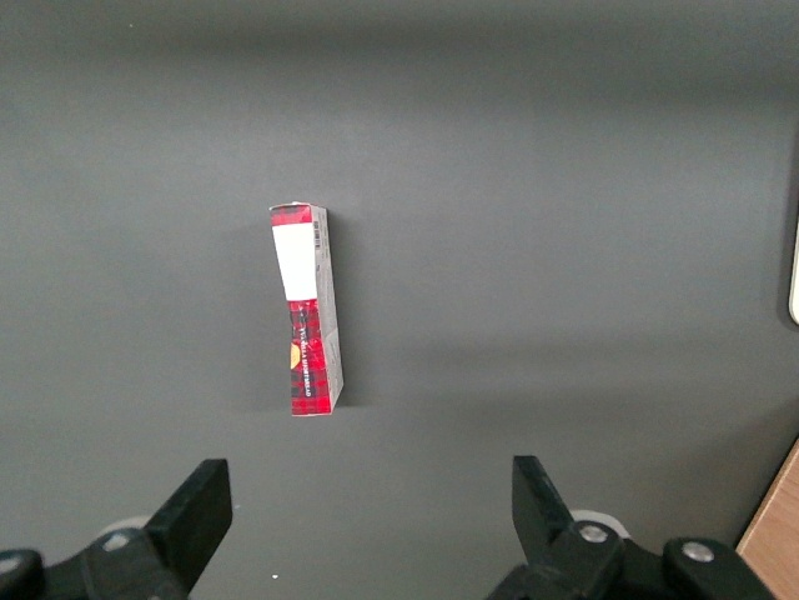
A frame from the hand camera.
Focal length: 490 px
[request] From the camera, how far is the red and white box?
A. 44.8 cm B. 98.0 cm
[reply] A.
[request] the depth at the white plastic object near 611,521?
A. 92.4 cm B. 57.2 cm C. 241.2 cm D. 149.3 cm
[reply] B.
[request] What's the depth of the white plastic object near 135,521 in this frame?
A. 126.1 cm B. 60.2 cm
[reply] B.
